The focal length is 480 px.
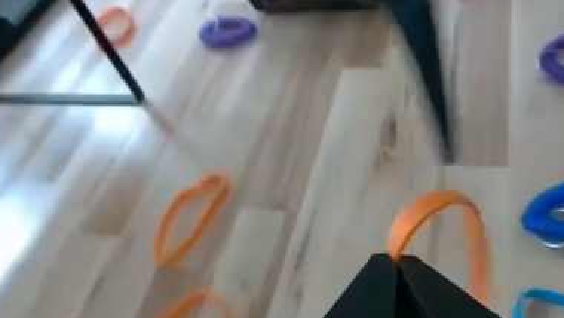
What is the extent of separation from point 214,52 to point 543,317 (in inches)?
14.62

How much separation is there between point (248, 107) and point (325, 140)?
0.278ft

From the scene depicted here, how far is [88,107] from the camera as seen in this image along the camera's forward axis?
0.48 metres

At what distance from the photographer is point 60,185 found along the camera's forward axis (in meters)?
0.42

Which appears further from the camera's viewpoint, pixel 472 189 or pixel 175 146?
pixel 175 146

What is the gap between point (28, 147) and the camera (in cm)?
47.1

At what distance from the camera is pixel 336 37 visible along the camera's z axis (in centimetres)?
44.2

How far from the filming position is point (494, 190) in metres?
0.29

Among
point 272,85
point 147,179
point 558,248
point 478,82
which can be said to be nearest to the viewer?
point 558,248

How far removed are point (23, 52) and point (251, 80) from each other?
31.7cm

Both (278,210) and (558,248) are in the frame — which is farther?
(278,210)

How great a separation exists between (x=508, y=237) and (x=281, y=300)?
0.14 meters

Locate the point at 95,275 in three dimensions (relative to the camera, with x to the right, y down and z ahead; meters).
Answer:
(-0.127, 0.081, 0.345)

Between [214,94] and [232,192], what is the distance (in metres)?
0.12

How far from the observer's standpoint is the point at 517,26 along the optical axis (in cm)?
37.9

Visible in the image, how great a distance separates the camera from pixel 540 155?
29.2 centimetres

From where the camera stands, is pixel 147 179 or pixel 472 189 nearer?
pixel 472 189

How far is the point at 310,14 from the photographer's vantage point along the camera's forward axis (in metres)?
0.48

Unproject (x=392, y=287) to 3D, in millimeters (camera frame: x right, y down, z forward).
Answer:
(20, 23, 84)

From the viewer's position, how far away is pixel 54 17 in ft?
2.10

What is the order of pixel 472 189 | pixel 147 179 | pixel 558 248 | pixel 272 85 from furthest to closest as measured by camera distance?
pixel 272 85 > pixel 147 179 > pixel 472 189 > pixel 558 248

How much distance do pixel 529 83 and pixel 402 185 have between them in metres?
0.12

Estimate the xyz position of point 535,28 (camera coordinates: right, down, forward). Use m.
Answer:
(0.202, -0.105, 0.370)
